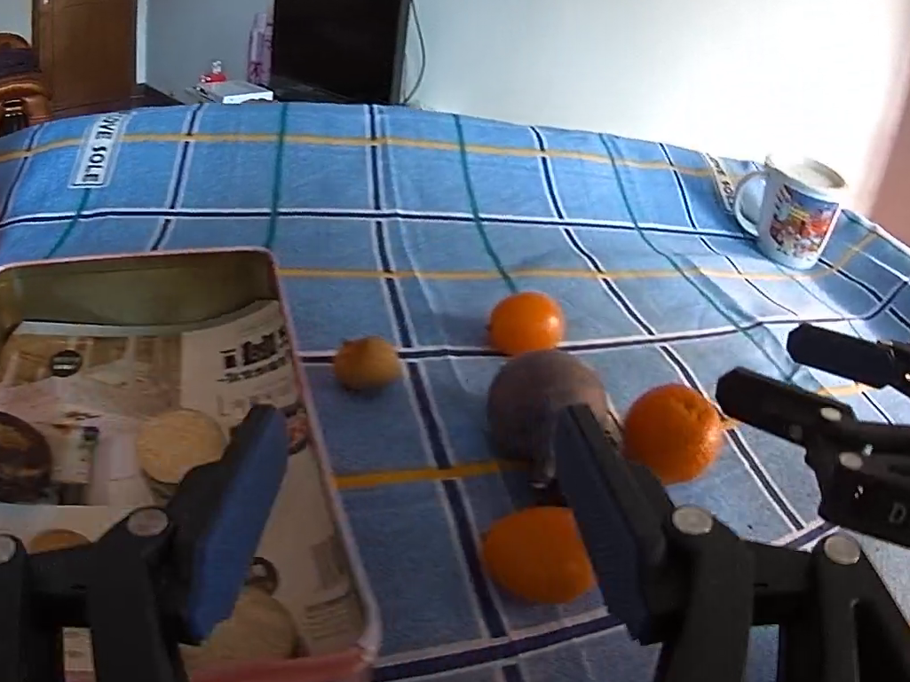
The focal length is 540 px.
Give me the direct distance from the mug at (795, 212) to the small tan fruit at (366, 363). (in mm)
443 mm or so.
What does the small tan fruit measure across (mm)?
The small tan fruit: about 30 mm.
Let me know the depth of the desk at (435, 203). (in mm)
427 mm from the camera.
